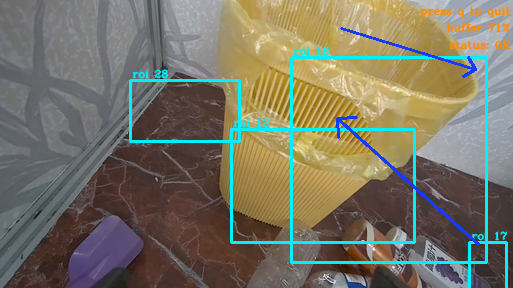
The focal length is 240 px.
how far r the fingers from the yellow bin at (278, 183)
230 millimetres.
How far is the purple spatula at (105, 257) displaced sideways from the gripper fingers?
189 millimetres left.
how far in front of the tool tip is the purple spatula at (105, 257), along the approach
169 millimetres.
